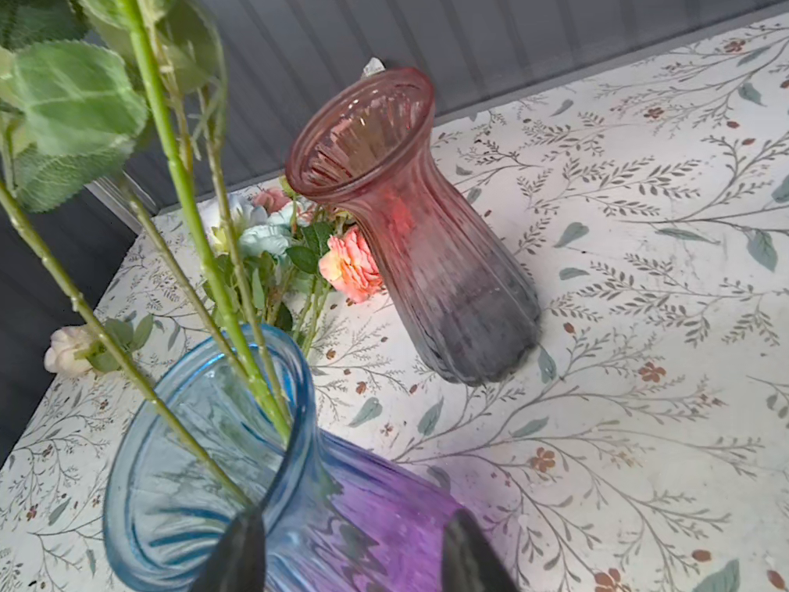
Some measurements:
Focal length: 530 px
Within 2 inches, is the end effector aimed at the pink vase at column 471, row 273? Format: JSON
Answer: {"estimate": false}
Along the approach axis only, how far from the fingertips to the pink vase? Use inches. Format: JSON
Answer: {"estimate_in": 9.3}
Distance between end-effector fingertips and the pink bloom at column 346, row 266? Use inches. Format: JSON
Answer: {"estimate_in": 16.5}
